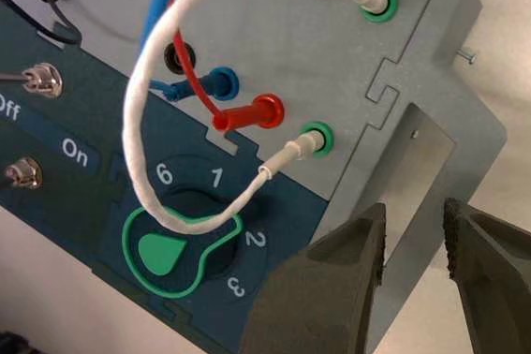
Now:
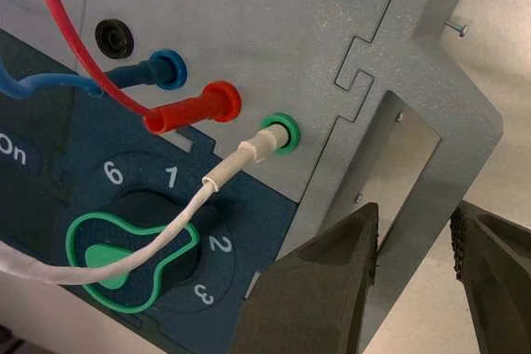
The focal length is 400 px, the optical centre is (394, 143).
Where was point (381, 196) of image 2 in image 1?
[394, 207]
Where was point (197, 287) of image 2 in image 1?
[230, 280]
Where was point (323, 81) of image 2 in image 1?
[356, 95]
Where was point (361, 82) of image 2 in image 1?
[388, 96]
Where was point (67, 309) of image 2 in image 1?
[87, 319]
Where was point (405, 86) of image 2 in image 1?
[425, 99]
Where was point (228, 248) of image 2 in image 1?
[262, 243]
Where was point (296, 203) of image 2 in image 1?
[326, 201]
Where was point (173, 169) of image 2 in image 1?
[219, 171]
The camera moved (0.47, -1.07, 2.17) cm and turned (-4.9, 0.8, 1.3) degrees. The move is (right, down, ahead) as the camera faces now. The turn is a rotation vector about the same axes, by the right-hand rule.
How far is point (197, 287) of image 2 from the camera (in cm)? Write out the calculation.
In image 1: (230, 280)
Lens distortion: small
Corrected for the turn = (230, 280) rotated by (4.9, -0.8, -1.3) degrees = (230, 247)
Shift in y = 247 - 287 = -40 px
Pixels from centre = 247 - 143 = 104 px
Depth = (focal length × move down - pixels from centre × move ahead) / shift = (400 × (-1.07) - 104 × 2.17) / (-40) = (-428 - 225.68) / (-40) = -653.68 / (-40) = 16.3 cm
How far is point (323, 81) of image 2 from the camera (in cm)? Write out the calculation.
In image 1: (356, 95)
Lens distortion: small
Corrected for the turn = (356, 95) rotated by (4.9, -0.8, -1.3) degrees = (348, 61)
Shift in x = 348 - 323 = 25 px
Pixels from centre = 348 - 394 = -46 px
Depth = (focal length × move right - pixels from centre × move ahead) / shift = (400 × 0.47 - (-46) × 2.17) / 25 = (188 - (-99.82)) / 25 = 287.82 / 25 = 11.5 cm
